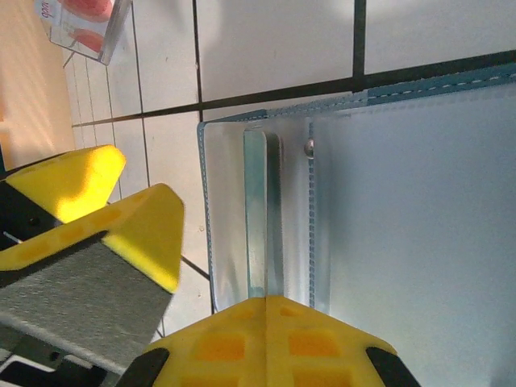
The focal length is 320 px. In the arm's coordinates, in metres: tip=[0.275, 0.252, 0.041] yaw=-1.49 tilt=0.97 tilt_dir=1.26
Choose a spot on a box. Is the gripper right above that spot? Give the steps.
Box: pixel (81, 24)
Where the gripper would land: (327, 289)
Offset right in the image ~ -0.240 m
Offset up in the image ~ 0.154 m
Image right, in the arm's axes = (cos(yaw), sin(yaw)) = (cos(-1.49), sin(-1.49)) = (0.081, -0.997)
Image up, in the arm's axes = (-sin(yaw), cos(yaw)) = (0.997, 0.081)
Move = offset right * image right + offset up * image up = -0.240 * (0.081, -0.997) + 0.154 * (0.997, 0.081) = (0.134, 0.252) m
Target = tip + move = (0.275, 0.252) + (0.134, 0.252) = (0.409, 0.504) m
Length of the move = sqrt(0.134**2 + 0.252**2) = 0.285 m
Lined up (within 0.02 m)? 0.285 >= 0.02, so no
